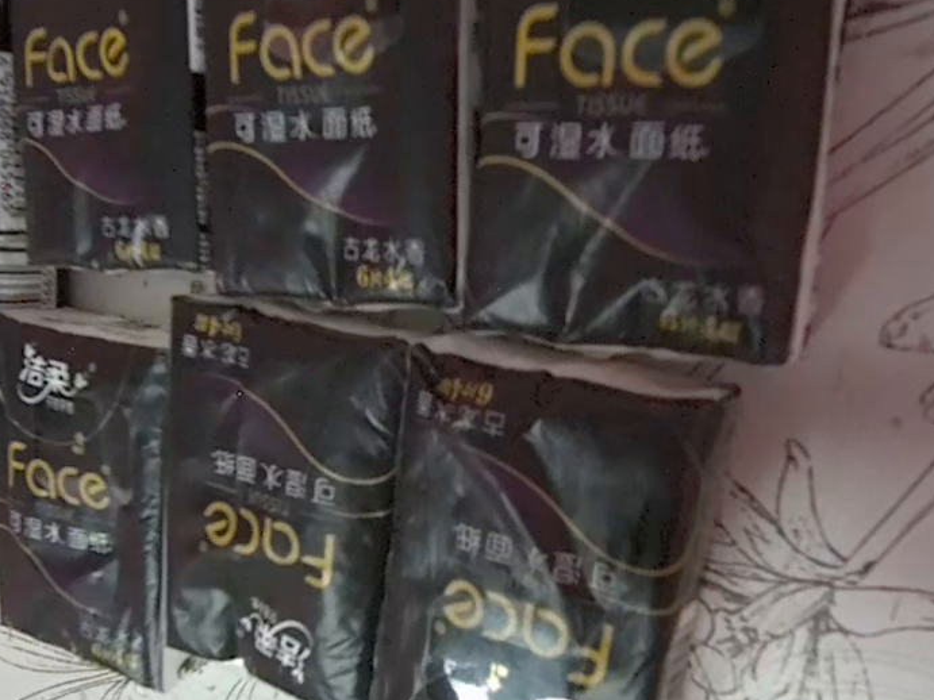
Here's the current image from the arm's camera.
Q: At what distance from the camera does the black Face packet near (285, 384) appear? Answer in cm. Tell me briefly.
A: Looks like 14.6 centimeters.
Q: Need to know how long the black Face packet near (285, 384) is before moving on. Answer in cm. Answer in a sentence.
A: I make the black Face packet near (285, 384) about 6.0 centimeters.
